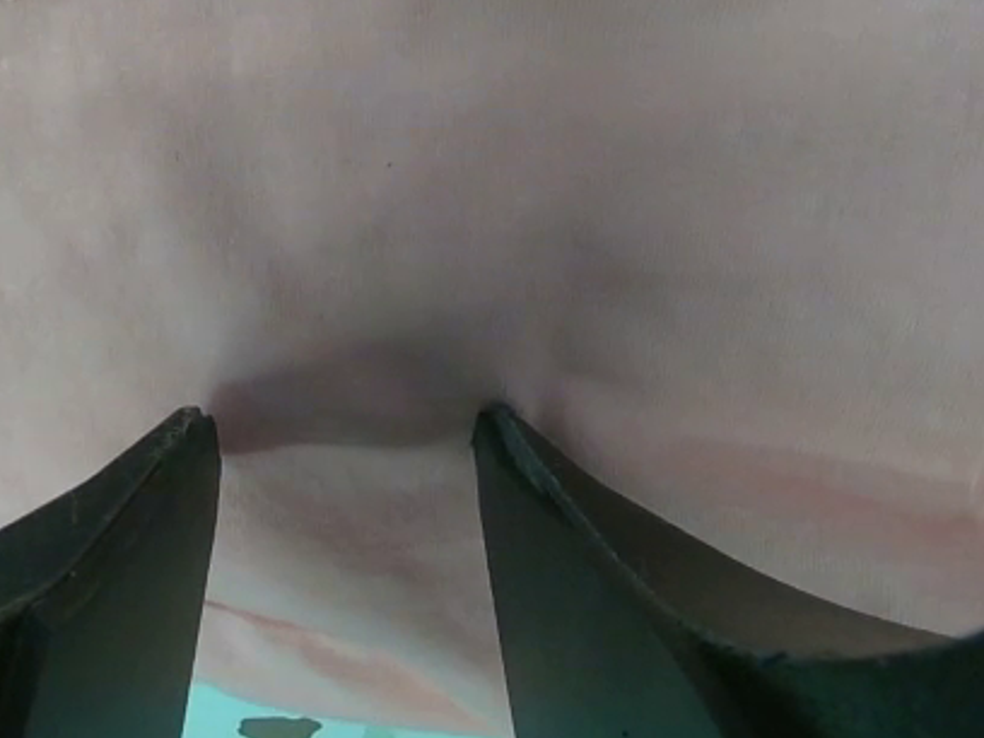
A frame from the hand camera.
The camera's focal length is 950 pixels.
[INFO] distance from fingertips to the cloth @ (334, 85) (metres): 0.054
